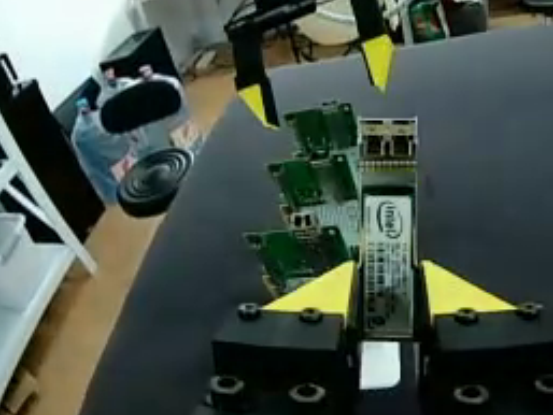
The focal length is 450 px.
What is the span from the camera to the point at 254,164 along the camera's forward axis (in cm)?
64.5

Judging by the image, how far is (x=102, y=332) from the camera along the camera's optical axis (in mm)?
1569

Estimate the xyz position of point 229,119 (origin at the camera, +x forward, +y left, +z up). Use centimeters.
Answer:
(77.8, 8.4, 15.0)

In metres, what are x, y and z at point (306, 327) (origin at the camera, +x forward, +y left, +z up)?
(0.089, -0.005, -0.024)

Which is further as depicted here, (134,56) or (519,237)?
(134,56)

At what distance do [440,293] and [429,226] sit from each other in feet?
1.213

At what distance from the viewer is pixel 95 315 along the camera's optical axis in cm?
164.3

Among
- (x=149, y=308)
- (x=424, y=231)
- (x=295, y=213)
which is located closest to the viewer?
(x=295, y=213)

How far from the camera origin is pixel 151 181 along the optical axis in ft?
4.839

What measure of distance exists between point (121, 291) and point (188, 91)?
1.682 meters

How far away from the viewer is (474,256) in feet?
1.312

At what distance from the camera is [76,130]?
2.026 m

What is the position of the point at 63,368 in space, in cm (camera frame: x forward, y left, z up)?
(147.1, 80.1, -62.5)

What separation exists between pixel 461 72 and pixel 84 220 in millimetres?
1880

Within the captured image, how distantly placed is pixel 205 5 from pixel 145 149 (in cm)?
166.7

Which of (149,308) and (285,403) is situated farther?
(149,308)

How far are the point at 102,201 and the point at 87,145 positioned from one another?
0.302 metres

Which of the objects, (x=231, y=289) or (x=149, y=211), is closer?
(x=231, y=289)

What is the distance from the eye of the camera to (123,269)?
5.911 feet

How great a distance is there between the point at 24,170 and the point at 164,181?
1.940 feet

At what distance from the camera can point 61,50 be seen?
2278mm

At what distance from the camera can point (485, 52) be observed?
0.670m

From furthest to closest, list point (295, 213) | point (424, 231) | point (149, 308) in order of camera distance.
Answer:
point (149, 308), point (424, 231), point (295, 213)
